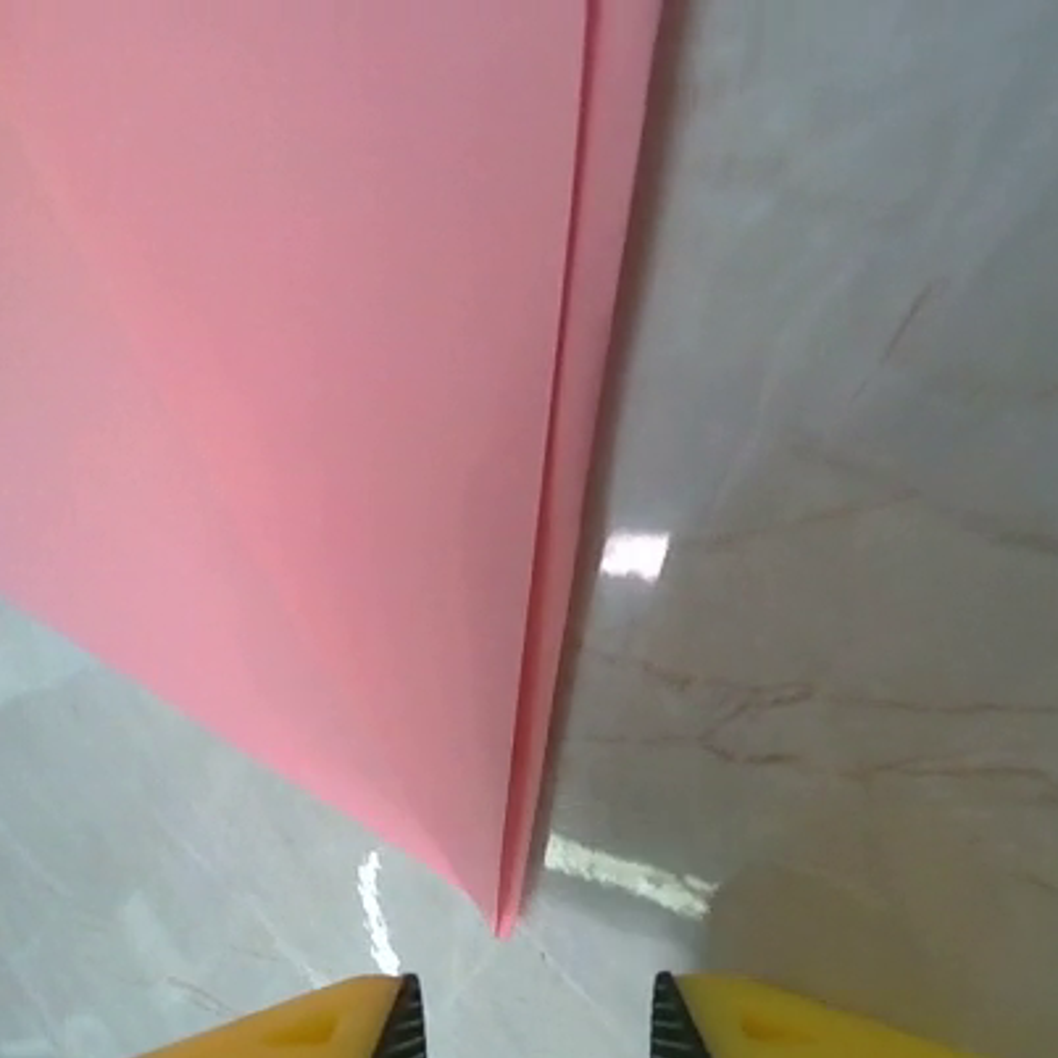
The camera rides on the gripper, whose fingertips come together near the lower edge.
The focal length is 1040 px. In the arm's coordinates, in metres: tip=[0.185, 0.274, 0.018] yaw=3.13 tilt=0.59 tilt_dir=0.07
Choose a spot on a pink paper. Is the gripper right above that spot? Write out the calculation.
Pink paper: pixel (253, 275)
Going straight down, the gripper lands at: (598, 947)
Gap right in the picture: about -0.034 m
Gap up in the picture: about 0.061 m
Picture right, in the arm's axes = (cos(yaw), sin(yaw)) = (cos(3.13), sin(3.13)) = (-1.000, 0.012)
Picture up, in the arm's axes = (-sin(yaw), cos(yaw)) = (-0.012, -1.000)
Move = gap right * picture right + gap up * picture up = -0.034 * (-1.000, 0.012) + 0.061 * (-0.012, -1.000) = (0.033, -0.061) m
Goal = tip + move = (0.185, 0.274) + (0.033, -0.061) = (0.218, 0.213) m
Distance to move = sqrt(0.033^2 + (-0.061)^2) = 0.069 m
Lined up (within 0.02 m)? 0.069 >= 0.02, so no
